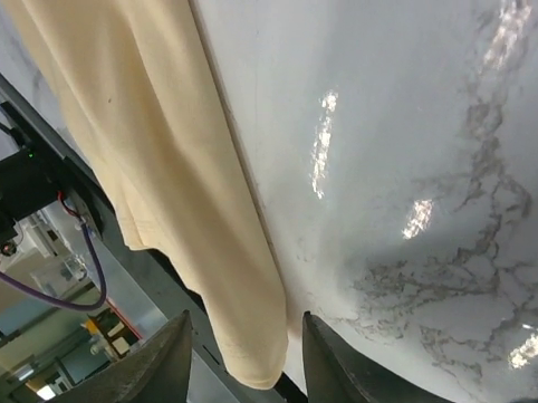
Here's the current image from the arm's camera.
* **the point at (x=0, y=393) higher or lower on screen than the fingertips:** Lower.
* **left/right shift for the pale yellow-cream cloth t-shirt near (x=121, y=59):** 4.2cm to the left.
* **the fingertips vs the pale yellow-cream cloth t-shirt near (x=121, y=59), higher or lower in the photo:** Lower.
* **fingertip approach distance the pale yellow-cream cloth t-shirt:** 6.8cm.
